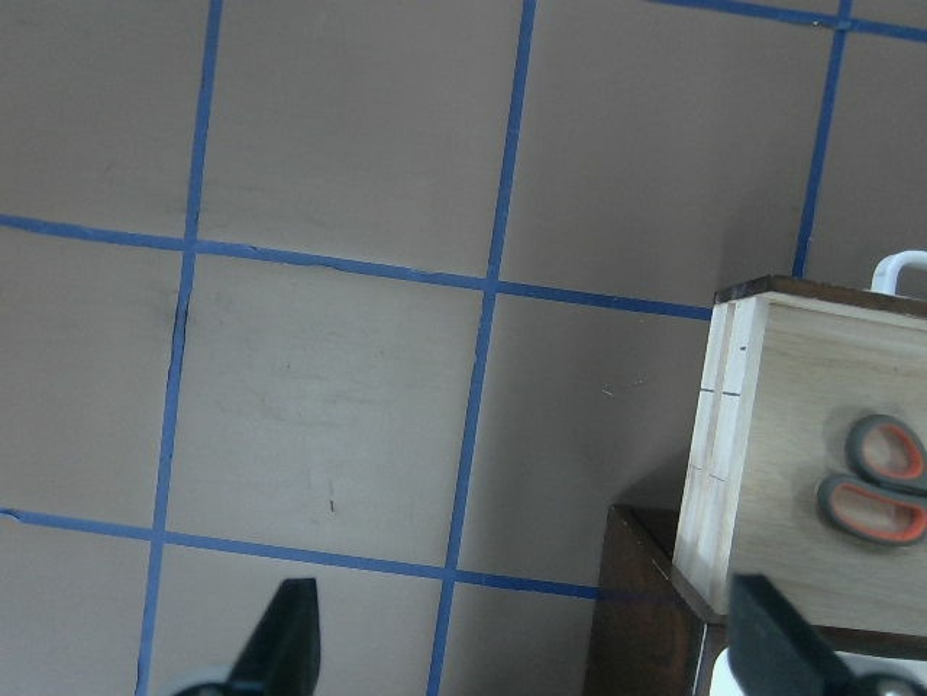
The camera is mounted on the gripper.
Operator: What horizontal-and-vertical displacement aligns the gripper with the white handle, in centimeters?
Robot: Shift it 23.4 cm right and 8.1 cm up.
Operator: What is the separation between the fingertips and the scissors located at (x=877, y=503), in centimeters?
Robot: Around 36.0 cm to the scissors located at (x=877, y=503).
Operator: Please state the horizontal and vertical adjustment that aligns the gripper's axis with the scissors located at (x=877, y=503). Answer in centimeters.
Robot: Move the gripper 24.5 cm right and 6.7 cm down.
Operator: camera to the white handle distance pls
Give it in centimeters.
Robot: Roughly 39.0 cm.
